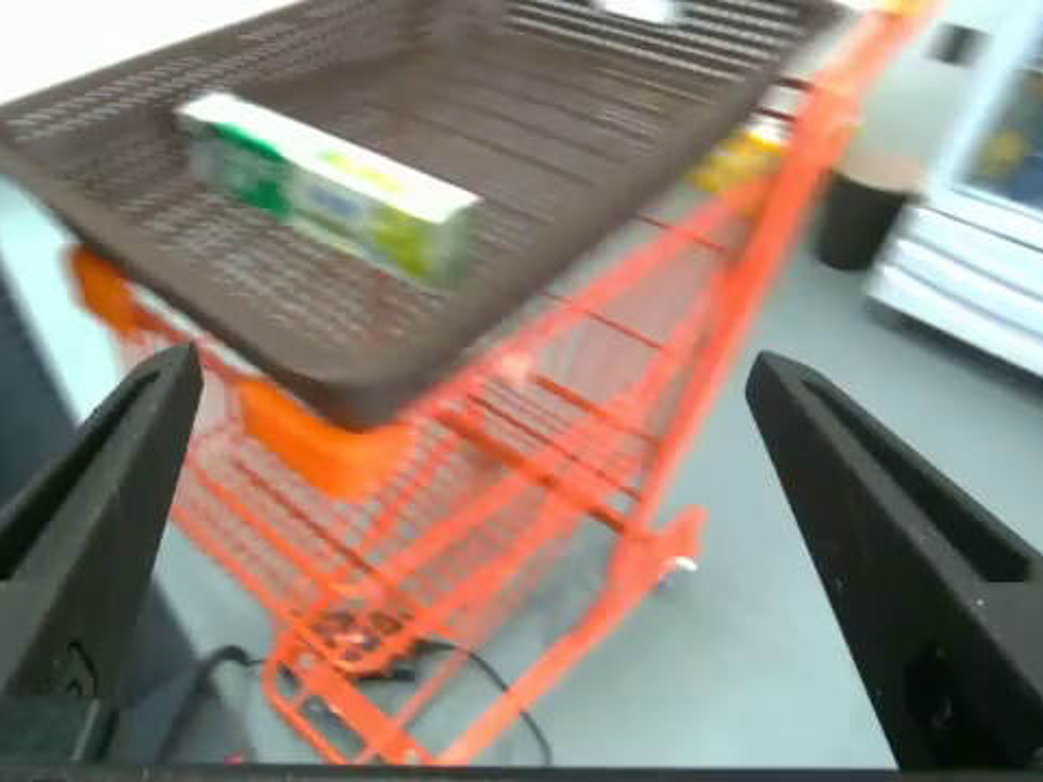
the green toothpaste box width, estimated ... 5.8 centimeters
